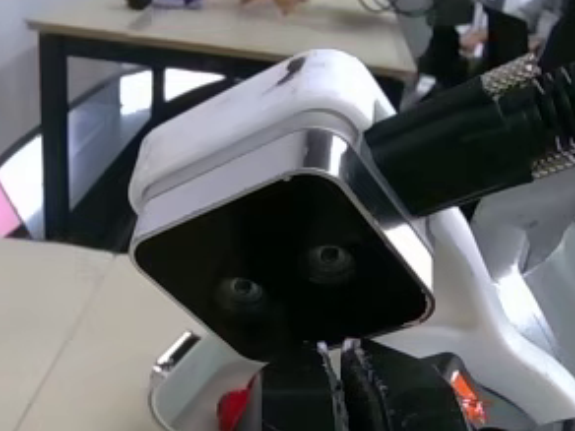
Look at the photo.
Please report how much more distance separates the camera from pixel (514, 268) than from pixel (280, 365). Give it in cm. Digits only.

13

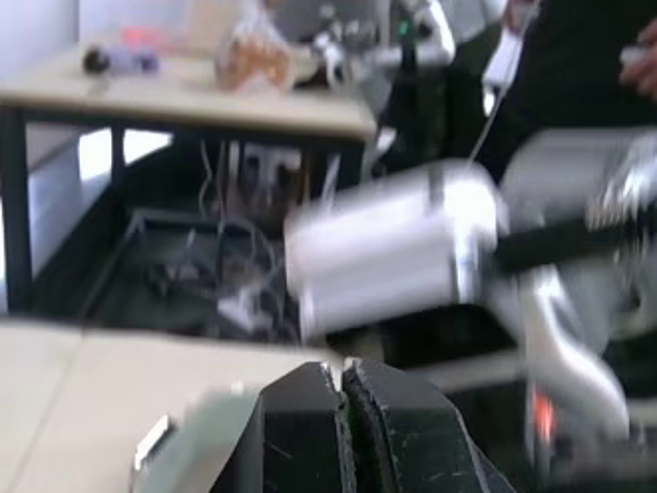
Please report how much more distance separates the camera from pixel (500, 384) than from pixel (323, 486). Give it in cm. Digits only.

12

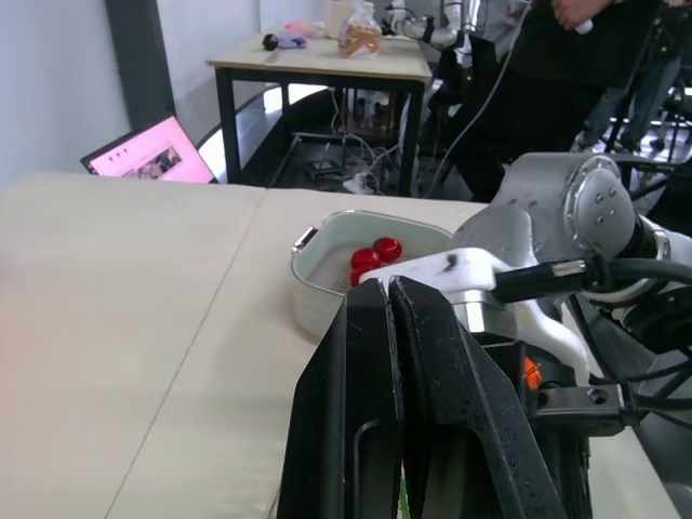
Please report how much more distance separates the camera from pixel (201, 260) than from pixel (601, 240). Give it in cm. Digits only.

28

